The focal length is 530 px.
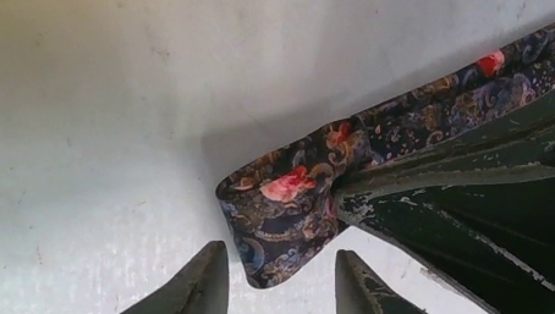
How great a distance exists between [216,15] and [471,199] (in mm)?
100

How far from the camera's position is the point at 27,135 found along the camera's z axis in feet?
0.505

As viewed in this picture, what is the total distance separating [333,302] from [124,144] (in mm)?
114

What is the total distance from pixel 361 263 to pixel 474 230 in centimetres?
5.3

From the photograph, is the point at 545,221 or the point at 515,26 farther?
the point at 515,26

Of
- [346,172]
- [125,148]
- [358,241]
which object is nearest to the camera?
[125,148]

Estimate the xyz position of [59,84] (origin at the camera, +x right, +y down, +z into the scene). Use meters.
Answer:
(-0.064, -0.021, 0.156)

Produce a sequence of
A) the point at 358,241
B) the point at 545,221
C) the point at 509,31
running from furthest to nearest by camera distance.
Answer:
the point at 509,31, the point at 358,241, the point at 545,221

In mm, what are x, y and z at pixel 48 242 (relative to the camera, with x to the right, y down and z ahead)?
(-71, 27, 162)

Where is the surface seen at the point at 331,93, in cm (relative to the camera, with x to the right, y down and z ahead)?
(2.1, -2.4, 20.5)

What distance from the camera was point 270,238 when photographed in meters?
0.178

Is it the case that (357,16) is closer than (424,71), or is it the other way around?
(357,16)

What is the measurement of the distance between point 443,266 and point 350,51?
88 millimetres

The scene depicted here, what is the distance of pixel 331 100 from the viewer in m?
0.205

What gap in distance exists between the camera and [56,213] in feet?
0.530

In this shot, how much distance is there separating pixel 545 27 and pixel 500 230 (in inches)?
5.77

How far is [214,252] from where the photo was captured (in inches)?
5.33

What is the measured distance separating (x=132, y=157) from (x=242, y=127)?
0.040 meters

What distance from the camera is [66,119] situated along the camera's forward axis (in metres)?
0.159

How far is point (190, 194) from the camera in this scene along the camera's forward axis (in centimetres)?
18.2

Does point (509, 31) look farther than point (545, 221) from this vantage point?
Yes

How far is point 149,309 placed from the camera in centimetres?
9.5

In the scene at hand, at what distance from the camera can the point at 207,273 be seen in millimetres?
117
